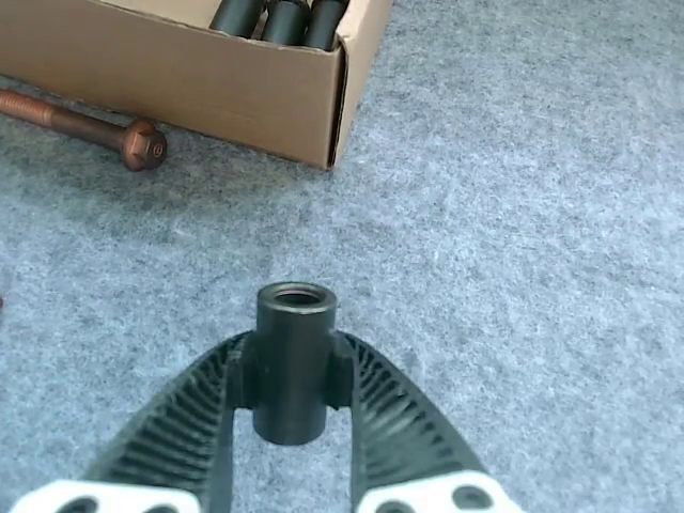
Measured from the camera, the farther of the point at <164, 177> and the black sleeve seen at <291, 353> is the point at <164, 177>.
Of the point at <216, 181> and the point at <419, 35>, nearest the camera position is the point at <216, 181>.
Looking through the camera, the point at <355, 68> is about 17.3 centimeters away.
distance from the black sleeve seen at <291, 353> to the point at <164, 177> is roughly 11.8 centimeters
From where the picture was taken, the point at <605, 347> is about 18.3 centimeters away.
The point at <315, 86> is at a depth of 16.0 centimeters.
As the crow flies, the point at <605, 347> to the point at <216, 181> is 16.6 centimeters.
